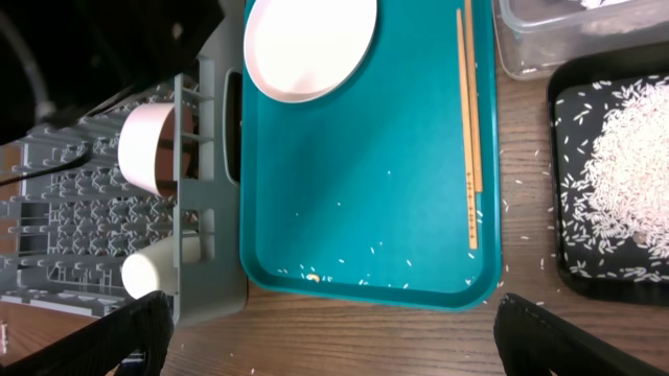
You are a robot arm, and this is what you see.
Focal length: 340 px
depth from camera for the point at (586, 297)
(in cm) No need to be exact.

28 centimeters

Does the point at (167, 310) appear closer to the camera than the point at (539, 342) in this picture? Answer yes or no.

No

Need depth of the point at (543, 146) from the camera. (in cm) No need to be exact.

30 centimeters

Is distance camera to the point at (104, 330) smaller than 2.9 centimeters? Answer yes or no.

No

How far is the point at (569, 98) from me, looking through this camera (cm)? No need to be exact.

29 centimeters

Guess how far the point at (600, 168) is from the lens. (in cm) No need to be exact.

28 centimeters

